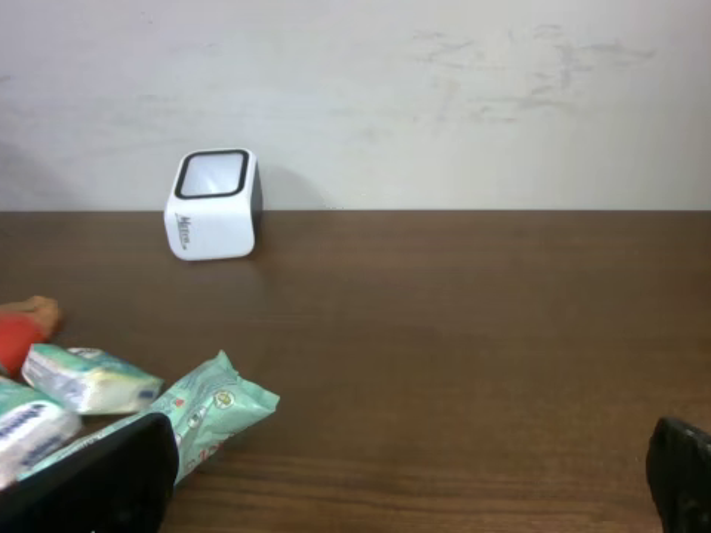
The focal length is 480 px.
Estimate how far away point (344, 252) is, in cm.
53.8
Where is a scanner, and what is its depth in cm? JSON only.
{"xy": [214, 206], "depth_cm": 50.2}
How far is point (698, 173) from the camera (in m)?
0.589
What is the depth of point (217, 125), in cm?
59.6
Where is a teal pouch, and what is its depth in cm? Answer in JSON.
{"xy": [214, 407], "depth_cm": 27.4}
